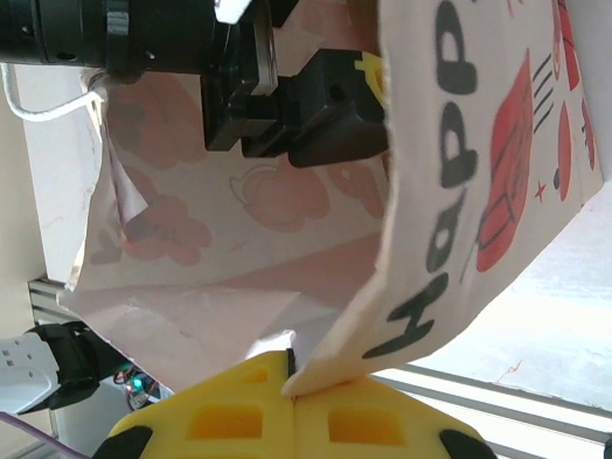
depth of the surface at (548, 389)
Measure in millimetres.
301 millimetres.
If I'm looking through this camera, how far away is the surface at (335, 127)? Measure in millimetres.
158 millimetres.
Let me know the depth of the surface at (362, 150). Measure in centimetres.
17.8 centimetres.
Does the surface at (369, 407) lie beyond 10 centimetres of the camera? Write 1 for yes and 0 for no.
0
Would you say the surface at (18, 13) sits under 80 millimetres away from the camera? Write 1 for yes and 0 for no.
0
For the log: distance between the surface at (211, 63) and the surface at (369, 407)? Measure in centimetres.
12.3 centimetres.
